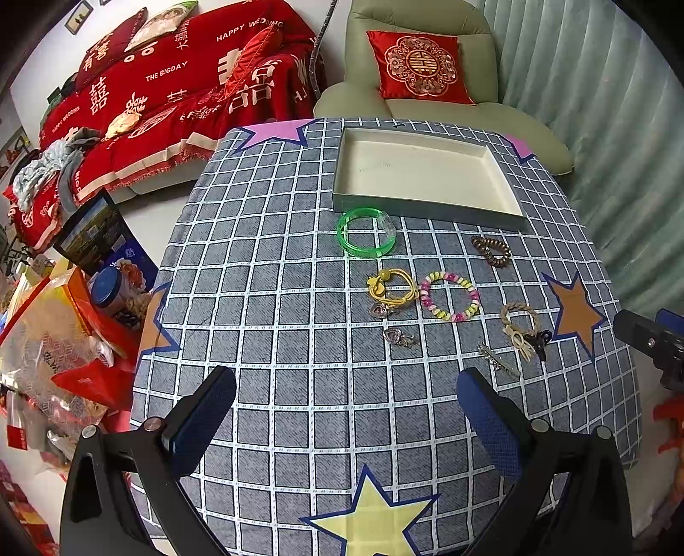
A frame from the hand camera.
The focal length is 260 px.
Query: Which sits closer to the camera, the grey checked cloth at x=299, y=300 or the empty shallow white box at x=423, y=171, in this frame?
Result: grey checked cloth
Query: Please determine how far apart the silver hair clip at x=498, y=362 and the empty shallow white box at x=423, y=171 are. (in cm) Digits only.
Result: 32
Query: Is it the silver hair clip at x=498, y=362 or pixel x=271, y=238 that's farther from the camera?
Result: pixel x=271, y=238
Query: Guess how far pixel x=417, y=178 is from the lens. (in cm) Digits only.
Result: 39
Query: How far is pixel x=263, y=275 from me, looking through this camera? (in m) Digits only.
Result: 0.31
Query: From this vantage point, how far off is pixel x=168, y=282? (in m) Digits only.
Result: 0.30
